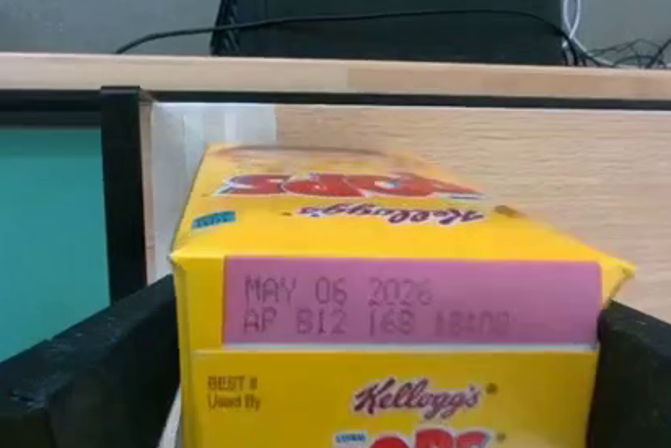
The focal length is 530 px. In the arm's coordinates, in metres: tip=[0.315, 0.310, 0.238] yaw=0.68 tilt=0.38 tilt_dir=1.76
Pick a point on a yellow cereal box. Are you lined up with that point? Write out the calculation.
Yellow cereal box: at (391, 311)
Going straight down, the gripper lands at: (362, 296)
Offset right in the image ≈ -0.003 m
Offset up in the image ≈ 0.004 m
Image right, in the arm's axes = (cos(yaw), sin(yaw)) = (cos(0.68), sin(0.68)) = (0.778, 0.629)
Image up, in the arm's axes = (-sin(yaw), cos(yaw)) = (-0.629, 0.778)
Move = offset right · image right + offset up · image up = -0.003 · (0.778, 0.629) + 0.004 · (-0.629, 0.778) = (-0.005, 0.001) m
New position = tip + move = (0.315, 0.310) + (-0.005, 0.001) = (0.310, 0.311) m
Length of the move = √((-0.005)² + 0.001²) = 0.005 m
Lined up (within 0.02 m)? 0.005 < 0.02, so yes
